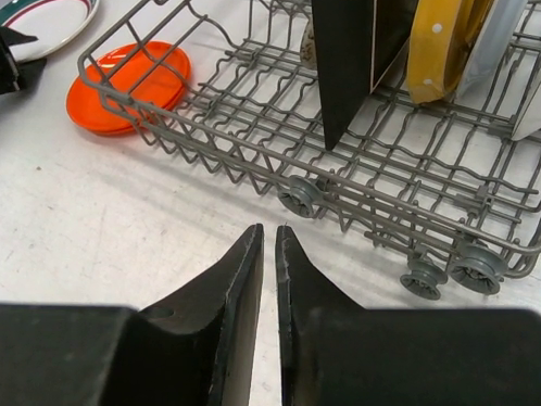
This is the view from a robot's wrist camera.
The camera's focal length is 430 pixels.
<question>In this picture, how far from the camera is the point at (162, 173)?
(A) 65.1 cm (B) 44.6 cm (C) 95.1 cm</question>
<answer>B</answer>
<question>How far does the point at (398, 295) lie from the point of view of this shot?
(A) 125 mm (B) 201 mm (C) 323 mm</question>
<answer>C</answer>
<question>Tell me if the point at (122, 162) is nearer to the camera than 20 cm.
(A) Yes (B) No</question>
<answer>B</answer>
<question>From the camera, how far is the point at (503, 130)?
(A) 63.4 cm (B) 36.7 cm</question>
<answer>B</answer>
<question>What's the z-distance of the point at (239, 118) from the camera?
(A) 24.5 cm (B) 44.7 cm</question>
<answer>B</answer>
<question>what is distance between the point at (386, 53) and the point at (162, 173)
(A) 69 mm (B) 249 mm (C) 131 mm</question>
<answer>B</answer>
